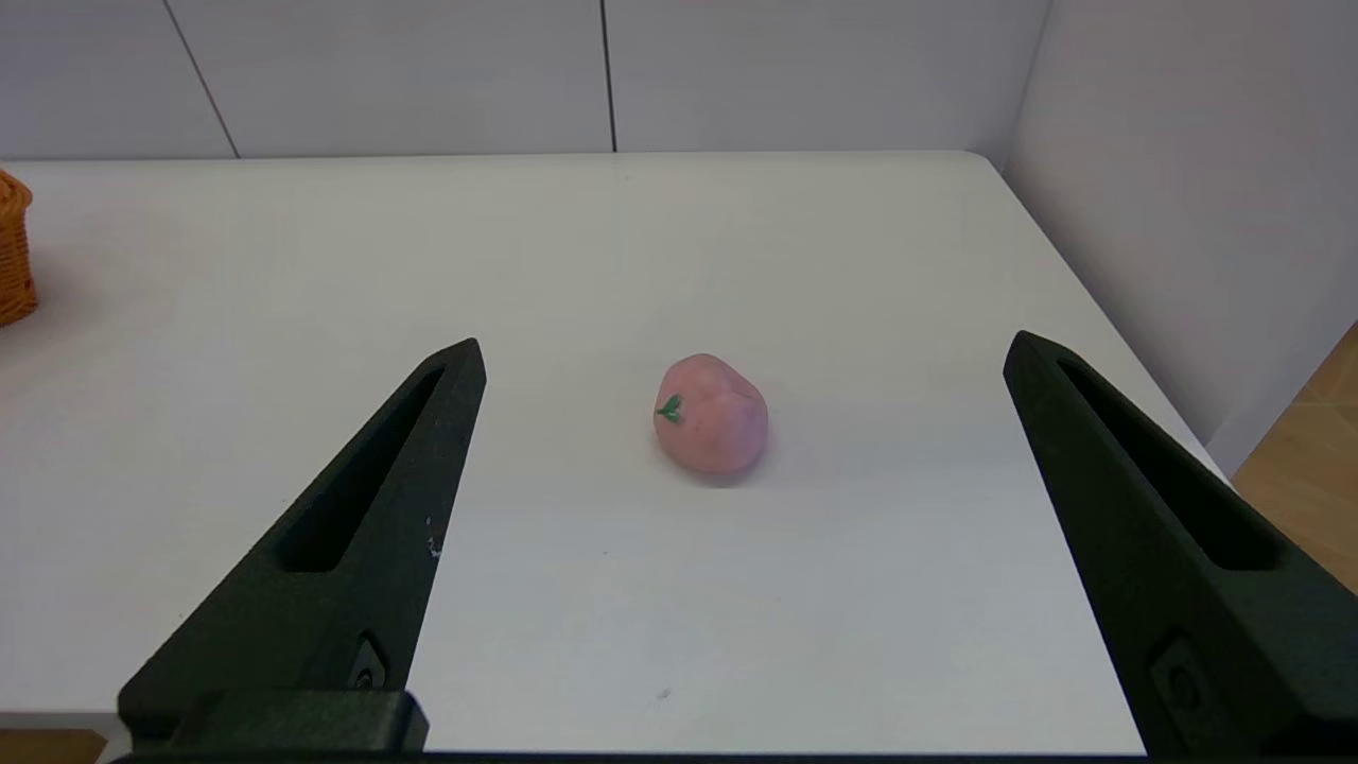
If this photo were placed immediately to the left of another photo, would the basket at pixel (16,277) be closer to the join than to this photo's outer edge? no
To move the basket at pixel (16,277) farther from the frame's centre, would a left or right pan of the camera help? right
